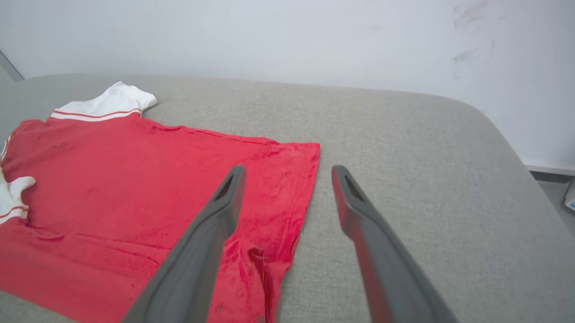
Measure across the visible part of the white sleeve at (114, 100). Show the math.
True size ≈ 17.0 cm
Opposite edges: (55, 110), (152, 94)
Apparent size = √((152 − 55)² + (110 − 94)²) = 98 px
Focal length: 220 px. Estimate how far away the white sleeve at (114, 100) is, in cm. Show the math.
Depth = focal length × true size ÷ apparent size = 220 × 17.0 ÷ 98 = 38.2 cm
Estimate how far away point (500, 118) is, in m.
0.55
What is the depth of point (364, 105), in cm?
37.2
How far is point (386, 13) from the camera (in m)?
0.45
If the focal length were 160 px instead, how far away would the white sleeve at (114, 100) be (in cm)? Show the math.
Depth = focal length × true size ÷ apparent size = 160 × 17.0 ÷ 98 = 27.8 cm
